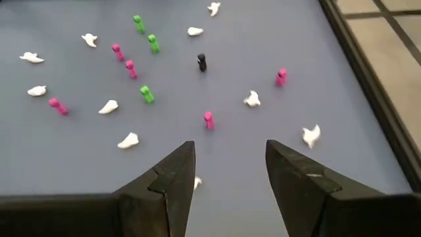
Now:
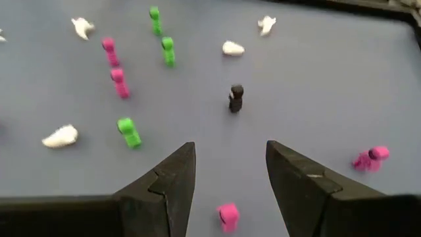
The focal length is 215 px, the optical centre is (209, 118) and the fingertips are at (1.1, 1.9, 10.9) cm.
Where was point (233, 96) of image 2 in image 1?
[200, 61]
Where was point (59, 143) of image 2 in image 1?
[109, 109]
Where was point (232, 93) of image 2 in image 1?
[199, 59]
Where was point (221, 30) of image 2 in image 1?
[184, 19]
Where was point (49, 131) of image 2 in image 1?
[100, 106]
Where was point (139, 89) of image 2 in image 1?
[143, 72]
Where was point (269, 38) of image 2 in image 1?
[218, 17]
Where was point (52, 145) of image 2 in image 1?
[106, 112]
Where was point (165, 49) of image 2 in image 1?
[151, 42]
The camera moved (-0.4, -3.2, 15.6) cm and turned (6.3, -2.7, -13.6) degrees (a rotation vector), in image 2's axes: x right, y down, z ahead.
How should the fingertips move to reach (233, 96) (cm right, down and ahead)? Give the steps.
Match in image 1: (200, 61)
Lens distortion: small, but the shift is too small to rely on once the turn is undone
Estimated depth ≈ 20.9 cm
Right of the camera = (x − centre x) × depth / focal length = (233 − 209) × 20.9 / 215 = 2.3 cm
Down from the camera = (y − centre y) × depth / focal length = (96 − 118) × 20.9 / 215 = -2.1 cm
From the fingertips = (right, down, depth) − fingertips = (2.3, -2.1, 20.9) − (1.1, 1.9, 10.9) = (1.2, -4.0, 10.0) cm
Would closing now pinch that exact spot? no
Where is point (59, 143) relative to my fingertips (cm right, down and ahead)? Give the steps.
Match in image 1: (109, 109)
Lens distortion: small
Without the rotation = (109, 109) rotated by (-6.3, 2.7, 13.6) degrees = (123, 111)
Shift in x = 123 − 59 = 64 px
Pixels from centre = 123 − 209 = -86 px
Depth = (focal length × move right − pixels from centre × move ahead) / shift = (215 × (-0.4) − (-86) × 15.6) / 64 = (-86 − (-1341.6)) / 64 = 1255.6 / 64 = 19.6 cm
Right of the camera ≈ -13.8 cm
Down from the camera ≈ 2.4 cm
From the fingertips = (right, down, depth) − fingertips = (-13.8, 2.4, 19.6) − (1.1, 1.9, 10.9) = (-14.9, 0.5, 8.7) cm
Would closing now pinch that exact spot? no
